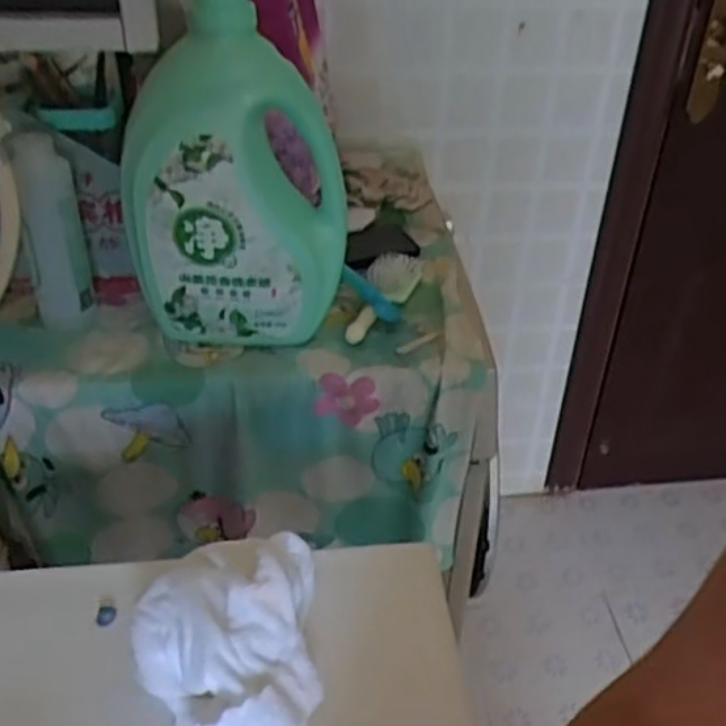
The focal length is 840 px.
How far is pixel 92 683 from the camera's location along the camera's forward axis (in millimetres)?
576

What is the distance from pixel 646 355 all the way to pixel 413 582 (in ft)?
3.760

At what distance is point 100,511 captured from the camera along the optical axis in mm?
965

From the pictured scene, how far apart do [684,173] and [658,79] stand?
0.581 ft

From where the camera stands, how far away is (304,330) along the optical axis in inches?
36.54

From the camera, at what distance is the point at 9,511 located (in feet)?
3.068

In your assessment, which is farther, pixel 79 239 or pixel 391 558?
pixel 79 239

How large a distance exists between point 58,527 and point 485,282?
0.896 meters

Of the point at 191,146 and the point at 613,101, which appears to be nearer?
the point at 191,146

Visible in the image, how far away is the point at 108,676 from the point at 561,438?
1.390 metres

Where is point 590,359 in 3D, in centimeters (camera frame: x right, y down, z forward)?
(46.2, -0.7, 168.7)

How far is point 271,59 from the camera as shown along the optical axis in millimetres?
792

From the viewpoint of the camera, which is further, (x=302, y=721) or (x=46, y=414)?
(x=46, y=414)

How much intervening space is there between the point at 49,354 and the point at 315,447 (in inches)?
12.00

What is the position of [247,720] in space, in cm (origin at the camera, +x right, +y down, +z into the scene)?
(-6.9, 21.2, 49.5)

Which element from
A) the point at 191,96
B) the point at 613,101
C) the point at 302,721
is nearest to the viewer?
the point at 302,721

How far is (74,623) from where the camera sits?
2.022ft

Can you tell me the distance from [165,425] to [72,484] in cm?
12.9

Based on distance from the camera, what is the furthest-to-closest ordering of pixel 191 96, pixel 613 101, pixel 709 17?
pixel 613 101 > pixel 709 17 > pixel 191 96

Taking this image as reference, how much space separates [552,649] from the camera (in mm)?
1604

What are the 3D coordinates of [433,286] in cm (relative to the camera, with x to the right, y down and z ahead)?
(8.8, -9.6, 105.2)

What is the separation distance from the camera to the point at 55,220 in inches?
35.33

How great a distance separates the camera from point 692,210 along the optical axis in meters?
1.457
